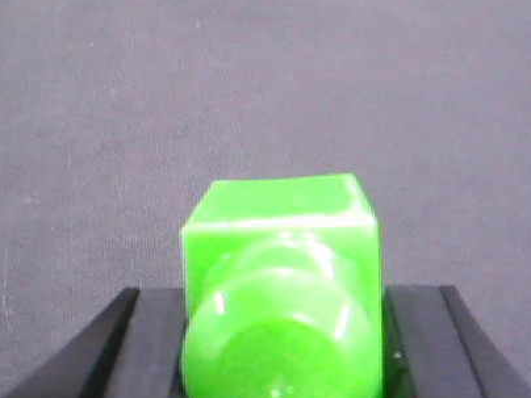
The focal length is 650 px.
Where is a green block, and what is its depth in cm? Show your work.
Location: (281, 241)
Edges: (185, 331), (383, 331)
Size in pixels = 383 - 185 = 198 px
True size ≈ 2.9 cm
Depth = focal length * true size / size in pixels = 650 * 2.9 / 198 = 9.5 cm
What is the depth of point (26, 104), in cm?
58.7
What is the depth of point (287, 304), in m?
0.094
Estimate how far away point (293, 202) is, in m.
0.113
